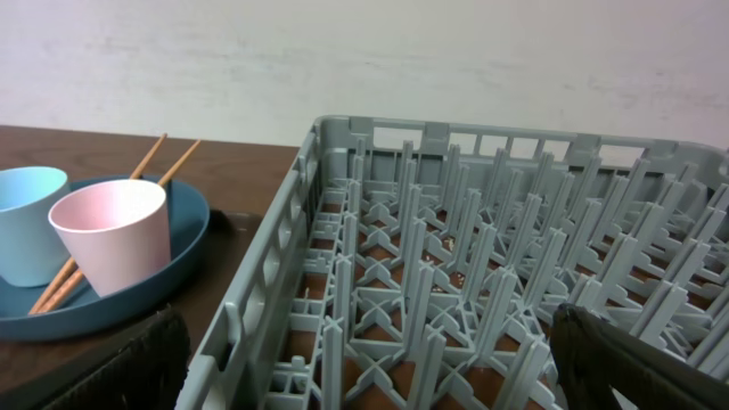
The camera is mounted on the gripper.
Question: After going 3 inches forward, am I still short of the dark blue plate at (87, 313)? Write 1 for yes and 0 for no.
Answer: 1

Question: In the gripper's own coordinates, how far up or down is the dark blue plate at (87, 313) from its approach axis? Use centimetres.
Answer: down 10.1 centimetres

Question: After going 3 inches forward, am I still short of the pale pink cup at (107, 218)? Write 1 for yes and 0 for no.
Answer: 1

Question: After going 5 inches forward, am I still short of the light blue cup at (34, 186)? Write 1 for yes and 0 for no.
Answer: 1

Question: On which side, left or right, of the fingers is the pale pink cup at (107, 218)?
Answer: left

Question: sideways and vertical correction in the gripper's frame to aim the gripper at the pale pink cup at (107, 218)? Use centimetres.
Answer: left 21.1 centimetres; down 6.6 centimetres

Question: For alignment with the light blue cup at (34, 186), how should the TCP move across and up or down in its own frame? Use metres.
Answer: left 0.281 metres; down 0.046 metres

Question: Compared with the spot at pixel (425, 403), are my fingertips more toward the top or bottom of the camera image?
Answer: top

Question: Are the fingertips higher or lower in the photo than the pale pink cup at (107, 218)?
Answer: lower

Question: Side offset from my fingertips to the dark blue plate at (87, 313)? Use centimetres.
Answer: left 18.7 centimetres

